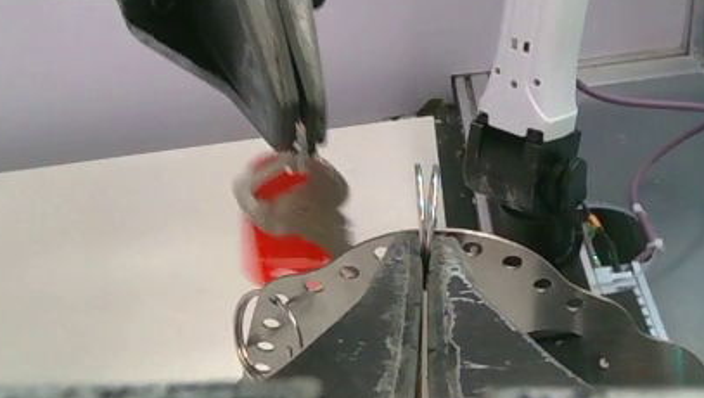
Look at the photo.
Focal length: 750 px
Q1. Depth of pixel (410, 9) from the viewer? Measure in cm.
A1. 84.9 cm

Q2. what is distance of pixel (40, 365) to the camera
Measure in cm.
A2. 67.7 cm

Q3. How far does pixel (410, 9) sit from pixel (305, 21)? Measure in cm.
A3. 71.5 cm

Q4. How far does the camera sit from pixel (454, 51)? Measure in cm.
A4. 88.2 cm

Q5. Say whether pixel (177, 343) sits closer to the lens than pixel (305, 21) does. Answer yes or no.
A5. no

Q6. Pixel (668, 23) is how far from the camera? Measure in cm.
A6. 84.4 cm

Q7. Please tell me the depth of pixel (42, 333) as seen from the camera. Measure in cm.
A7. 70.8 cm

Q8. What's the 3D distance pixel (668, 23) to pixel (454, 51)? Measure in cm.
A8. 25.9 cm

